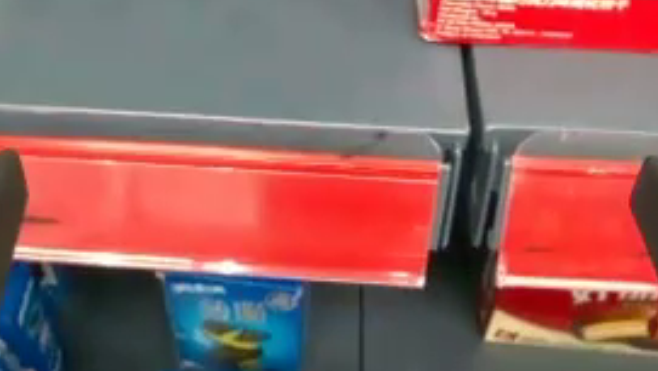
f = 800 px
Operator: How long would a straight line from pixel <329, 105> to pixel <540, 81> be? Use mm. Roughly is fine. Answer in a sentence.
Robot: Pixel <329, 105> and pixel <540, 81> are 61 mm apart.
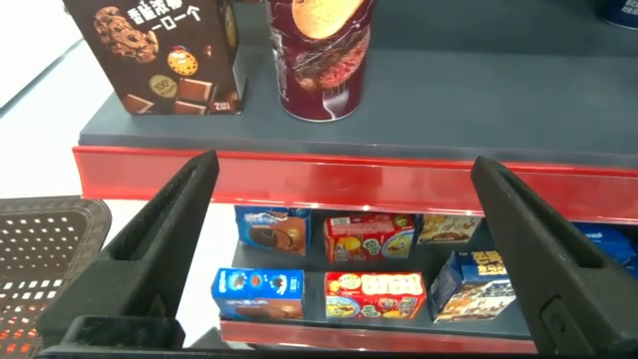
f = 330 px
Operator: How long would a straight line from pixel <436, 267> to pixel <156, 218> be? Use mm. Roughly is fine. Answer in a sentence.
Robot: Pixel <436, 267> and pixel <156, 218> are 561 mm apart.
